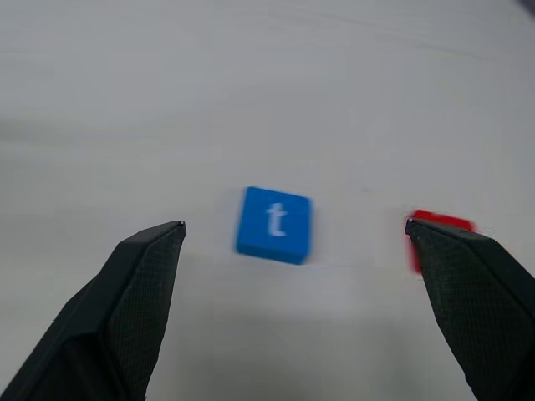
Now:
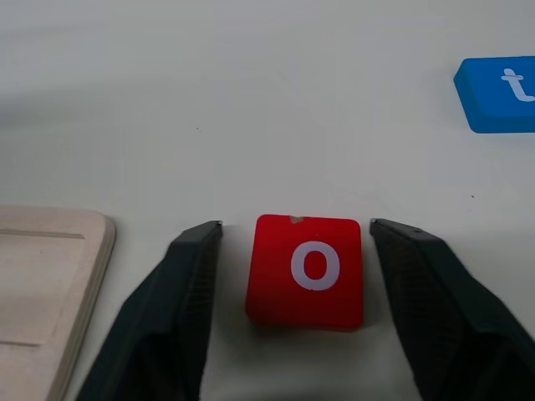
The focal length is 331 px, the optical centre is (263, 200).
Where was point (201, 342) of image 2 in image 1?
on the gripper
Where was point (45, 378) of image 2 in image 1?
out of view
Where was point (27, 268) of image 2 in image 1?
out of view
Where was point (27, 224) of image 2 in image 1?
out of view
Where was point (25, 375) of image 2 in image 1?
out of view
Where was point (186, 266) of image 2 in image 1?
on the gripper
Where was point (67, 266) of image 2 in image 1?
out of view
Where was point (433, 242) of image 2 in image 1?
on the gripper
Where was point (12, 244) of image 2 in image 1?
out of view
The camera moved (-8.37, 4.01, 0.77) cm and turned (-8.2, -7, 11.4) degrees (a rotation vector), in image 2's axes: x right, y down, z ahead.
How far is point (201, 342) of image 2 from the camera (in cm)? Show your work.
Match in image 1: it moves with the camera, so can't triangulate
Estimated depth ≈ 7.3 cm
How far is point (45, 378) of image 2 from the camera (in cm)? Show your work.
Match in image 1: out of view, so can't triangulate
Estimated depth ≈ 8.5 cm
